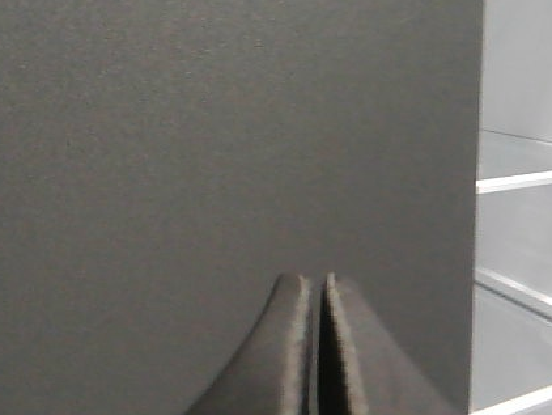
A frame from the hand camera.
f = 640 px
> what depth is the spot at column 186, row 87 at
approx. 33.2cm
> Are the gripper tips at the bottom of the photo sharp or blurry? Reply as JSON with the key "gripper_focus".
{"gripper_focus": "blurry"}
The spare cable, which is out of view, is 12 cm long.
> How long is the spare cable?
12 cm long
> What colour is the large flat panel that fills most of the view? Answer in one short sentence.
The large flat panel is dark grey.
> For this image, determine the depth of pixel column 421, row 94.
approx. 39.7cm
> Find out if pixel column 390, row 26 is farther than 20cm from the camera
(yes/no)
yes
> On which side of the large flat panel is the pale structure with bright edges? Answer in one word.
Right
